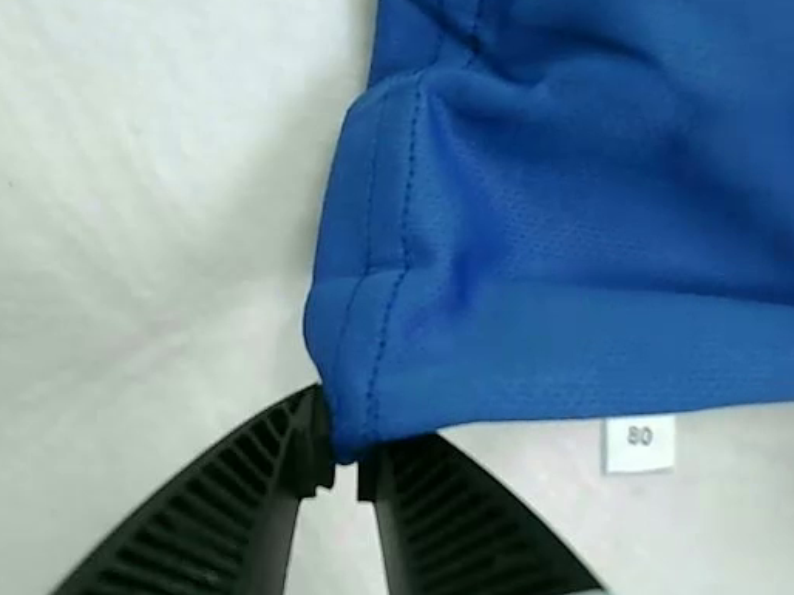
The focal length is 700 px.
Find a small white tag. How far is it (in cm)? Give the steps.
Position in the image: (641, 442)
Edges: (605, 445), (674, 442)
Size in the image = sqrt((674 - 605)^2 + (445 - 442)^2) = 69 px
True size ≈ 1.7 cm
Distance = focal length * true size / size in the image = 700 * 1.7 / 69 = 17.2 cm
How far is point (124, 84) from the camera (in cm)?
15.3
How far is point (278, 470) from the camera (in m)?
0.107
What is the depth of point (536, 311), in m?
0.152
